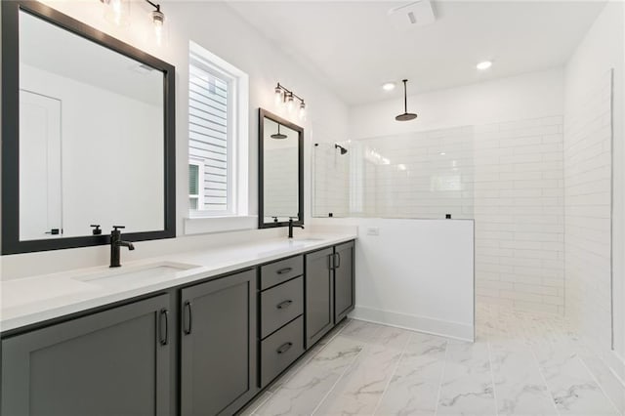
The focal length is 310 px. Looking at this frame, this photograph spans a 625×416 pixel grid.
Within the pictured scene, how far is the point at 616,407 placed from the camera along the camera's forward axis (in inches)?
69.1

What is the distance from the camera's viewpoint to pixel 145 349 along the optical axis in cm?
116

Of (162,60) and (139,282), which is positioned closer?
(139,282)

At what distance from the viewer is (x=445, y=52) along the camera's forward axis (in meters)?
2.99

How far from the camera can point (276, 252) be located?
1.95m

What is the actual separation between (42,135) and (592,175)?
12.0 feet

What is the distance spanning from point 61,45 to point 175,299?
1.30 meters

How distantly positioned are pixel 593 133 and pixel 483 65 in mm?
1269

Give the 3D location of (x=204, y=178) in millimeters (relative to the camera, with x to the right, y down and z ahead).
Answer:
(-803, -222, 2277)

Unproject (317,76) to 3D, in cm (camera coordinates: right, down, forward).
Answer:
(6, -152, 354)

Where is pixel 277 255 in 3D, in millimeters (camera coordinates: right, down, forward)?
(-215, 294, 1900)

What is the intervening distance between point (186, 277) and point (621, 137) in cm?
277

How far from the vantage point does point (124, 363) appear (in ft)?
3.59

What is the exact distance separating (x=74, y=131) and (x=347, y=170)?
2.60 m

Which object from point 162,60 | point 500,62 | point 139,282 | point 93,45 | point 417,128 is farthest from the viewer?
point 417,128

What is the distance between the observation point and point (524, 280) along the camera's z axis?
3.47 meters

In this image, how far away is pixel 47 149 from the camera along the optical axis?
1.38m

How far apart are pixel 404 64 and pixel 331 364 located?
297cm

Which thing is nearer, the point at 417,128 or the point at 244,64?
the point at 244,64

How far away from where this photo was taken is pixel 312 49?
9.66 ft

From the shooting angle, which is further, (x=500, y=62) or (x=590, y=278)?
(x=500, y=62)

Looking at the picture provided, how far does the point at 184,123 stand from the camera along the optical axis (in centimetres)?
200

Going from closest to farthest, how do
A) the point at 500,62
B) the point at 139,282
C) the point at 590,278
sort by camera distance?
the point at 139,282 → the point at 590,278 → the point at 500,62
